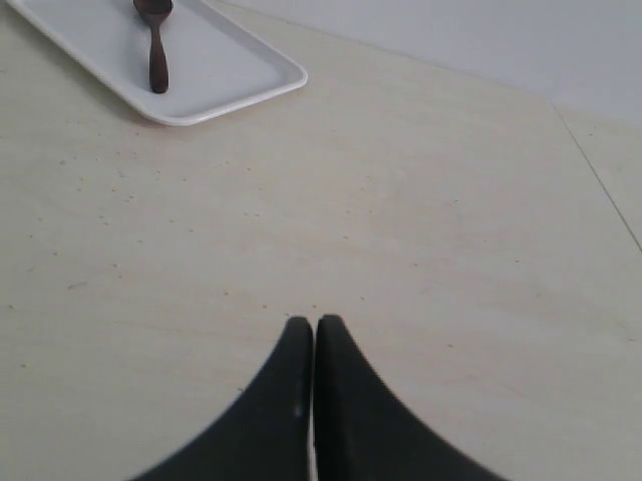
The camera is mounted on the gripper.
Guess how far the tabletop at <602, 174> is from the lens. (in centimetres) Close to 56.2 centimetres.
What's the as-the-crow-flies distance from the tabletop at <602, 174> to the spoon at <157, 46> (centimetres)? About 49.0 centimetres apart.
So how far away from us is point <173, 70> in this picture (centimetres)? Approximately 46.6 centimetres.
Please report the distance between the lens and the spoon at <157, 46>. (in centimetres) The spoon at <157, 46> sits about 45.7 centimetres away.
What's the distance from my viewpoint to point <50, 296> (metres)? I'd estimate 0.270 metres.
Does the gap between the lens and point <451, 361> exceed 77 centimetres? No
